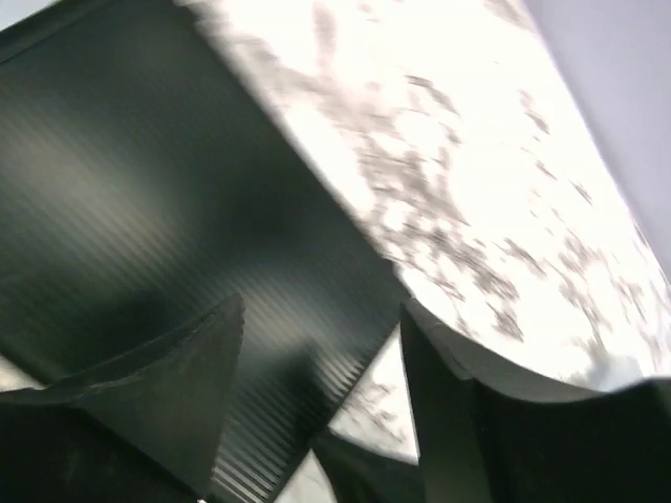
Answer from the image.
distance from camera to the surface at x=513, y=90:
20.1 in
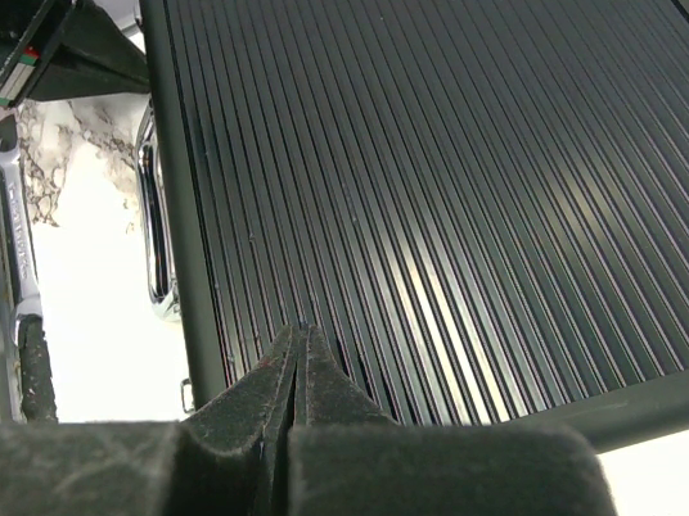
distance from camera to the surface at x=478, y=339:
5.9 in
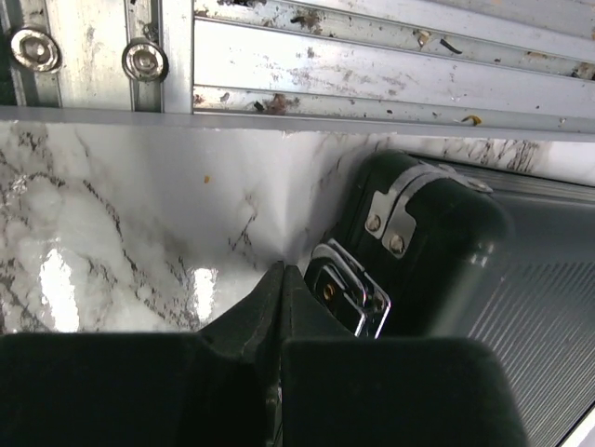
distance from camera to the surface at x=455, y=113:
6.9 in
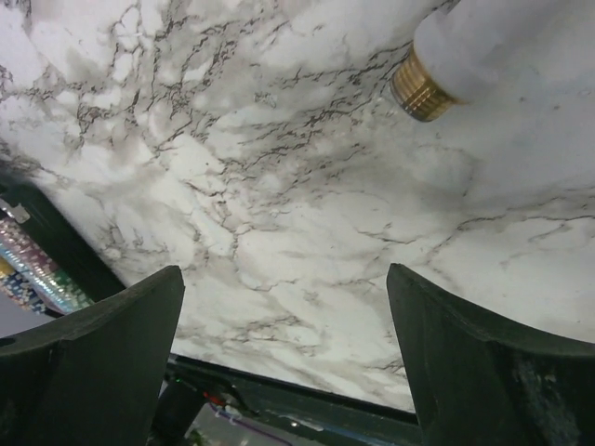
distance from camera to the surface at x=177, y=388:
21.2 in
